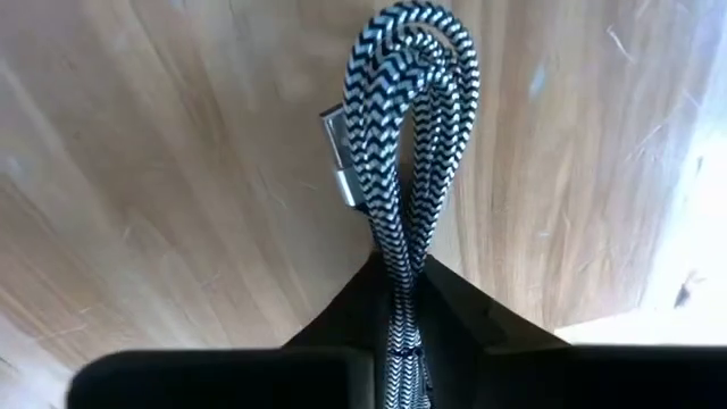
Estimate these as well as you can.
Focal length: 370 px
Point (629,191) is 0.0 cm above the work surface.
